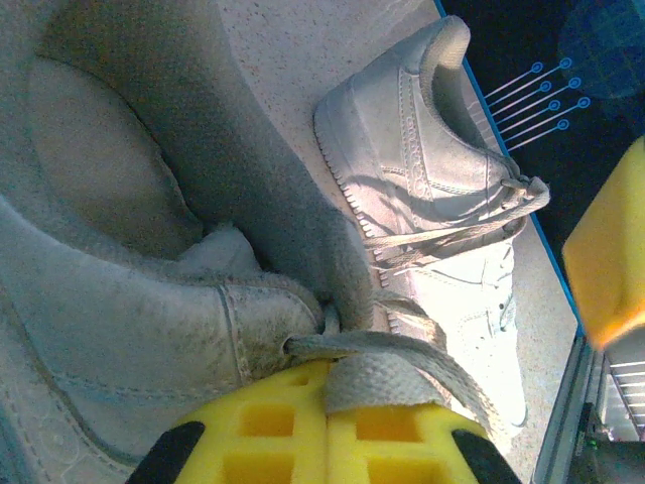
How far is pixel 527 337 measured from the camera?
0.46m

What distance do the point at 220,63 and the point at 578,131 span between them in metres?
0.74

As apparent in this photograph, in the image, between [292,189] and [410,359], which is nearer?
[410,359]

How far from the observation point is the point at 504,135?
73.4 cm

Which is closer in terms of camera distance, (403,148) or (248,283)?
(248,283)

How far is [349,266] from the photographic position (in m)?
0.09

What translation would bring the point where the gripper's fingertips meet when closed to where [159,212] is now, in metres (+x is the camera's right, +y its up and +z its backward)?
(-0.075, 0.047, -0.083)

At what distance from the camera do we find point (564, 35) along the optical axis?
0.65 meters

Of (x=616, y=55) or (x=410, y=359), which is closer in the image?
(x=410, y=359)

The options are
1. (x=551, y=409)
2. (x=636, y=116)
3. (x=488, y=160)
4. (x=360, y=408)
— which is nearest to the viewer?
(x=360, y=408)

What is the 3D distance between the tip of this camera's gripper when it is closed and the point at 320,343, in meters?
0.02

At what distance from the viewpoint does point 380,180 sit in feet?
0.88

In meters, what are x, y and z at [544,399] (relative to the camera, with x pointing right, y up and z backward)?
(0.248, -0.177, -0.434)

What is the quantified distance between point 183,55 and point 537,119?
0.75 meters

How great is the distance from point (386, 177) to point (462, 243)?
0.214 feet

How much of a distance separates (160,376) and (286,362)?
0.080ft

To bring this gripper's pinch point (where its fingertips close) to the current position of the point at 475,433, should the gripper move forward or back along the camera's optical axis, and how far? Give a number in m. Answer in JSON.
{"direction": "back", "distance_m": 0.031}

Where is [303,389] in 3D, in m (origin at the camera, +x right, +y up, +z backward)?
(-0.004, -0.028, -0.075)

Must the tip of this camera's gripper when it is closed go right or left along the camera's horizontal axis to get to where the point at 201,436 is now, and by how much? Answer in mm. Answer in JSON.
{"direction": "left", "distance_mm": 20}

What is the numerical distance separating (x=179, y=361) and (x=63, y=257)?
0.091 feet

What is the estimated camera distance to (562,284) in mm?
653

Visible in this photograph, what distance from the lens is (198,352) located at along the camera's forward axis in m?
0.07

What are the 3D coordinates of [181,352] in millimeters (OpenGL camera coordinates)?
(-26, -21, -73)

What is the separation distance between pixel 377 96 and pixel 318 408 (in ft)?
0.74

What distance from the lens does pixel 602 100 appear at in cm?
63.5

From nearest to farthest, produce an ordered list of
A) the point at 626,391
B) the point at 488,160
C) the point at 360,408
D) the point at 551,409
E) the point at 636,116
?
the point at 360,408 < the point at 488,160 < the point at 551,409 < the point at 636,116 < the point at 626,391

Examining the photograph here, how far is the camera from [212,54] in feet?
0.33
